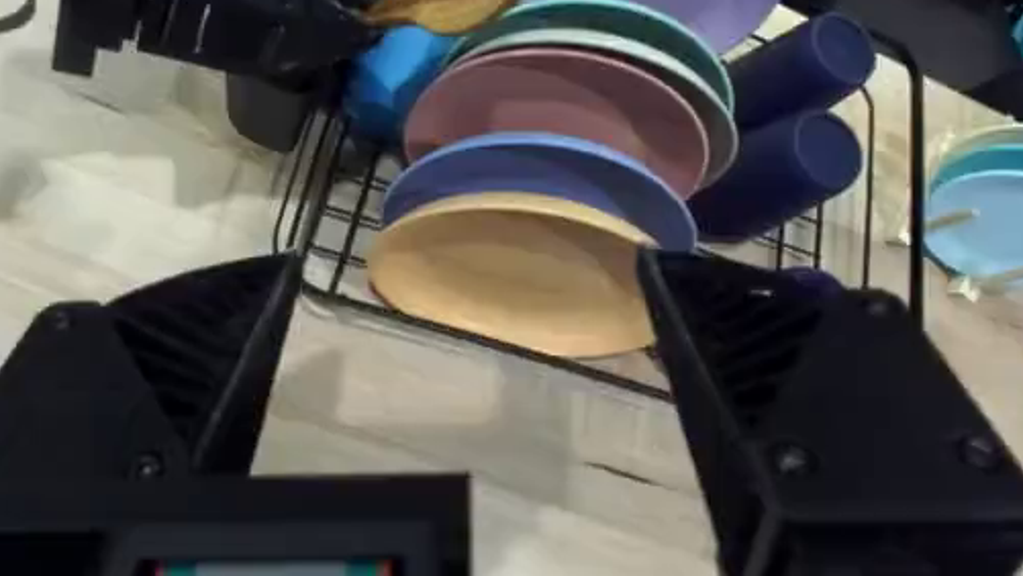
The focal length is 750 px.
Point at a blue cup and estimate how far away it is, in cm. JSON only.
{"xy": [797, 166], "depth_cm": 44.9}
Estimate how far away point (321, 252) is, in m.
0.471
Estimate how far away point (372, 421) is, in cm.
45.2
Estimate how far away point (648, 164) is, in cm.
44.8
